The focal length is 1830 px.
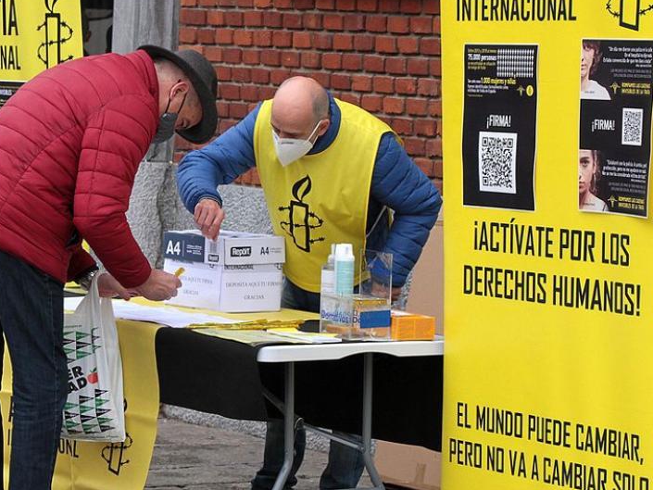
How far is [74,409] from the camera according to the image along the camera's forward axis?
583 cm

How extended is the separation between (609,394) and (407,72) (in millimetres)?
3535

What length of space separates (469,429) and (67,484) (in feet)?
4.89

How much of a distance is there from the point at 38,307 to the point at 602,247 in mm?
1717

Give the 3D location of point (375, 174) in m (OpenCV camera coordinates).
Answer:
(0.17, -0.24, 6.25)

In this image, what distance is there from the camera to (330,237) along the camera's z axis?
20.8ft

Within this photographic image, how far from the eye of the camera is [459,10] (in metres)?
5.57

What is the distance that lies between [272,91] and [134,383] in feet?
11.4

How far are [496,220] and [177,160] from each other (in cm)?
435

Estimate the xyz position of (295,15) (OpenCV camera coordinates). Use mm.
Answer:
(-156, -1139, 9061)

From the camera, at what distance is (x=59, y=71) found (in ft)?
18.5

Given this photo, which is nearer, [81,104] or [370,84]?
[81,104]

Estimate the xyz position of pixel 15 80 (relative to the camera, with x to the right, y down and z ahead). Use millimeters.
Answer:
(-1207, -640, 7054)

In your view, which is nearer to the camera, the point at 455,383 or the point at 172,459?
the point at 455,383

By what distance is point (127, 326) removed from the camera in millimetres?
5942

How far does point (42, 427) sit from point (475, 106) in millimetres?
1662

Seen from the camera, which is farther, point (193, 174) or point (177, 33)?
point (177, 33)

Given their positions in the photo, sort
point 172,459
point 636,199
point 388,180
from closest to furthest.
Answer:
point 636,199, point 388,180, point 172,459

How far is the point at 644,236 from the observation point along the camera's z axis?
507 cm

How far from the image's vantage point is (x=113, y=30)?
9787 mm

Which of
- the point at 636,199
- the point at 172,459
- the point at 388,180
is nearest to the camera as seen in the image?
the point at 636,199

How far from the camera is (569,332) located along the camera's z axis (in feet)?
17.3

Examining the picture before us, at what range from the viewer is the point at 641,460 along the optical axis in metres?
5.10
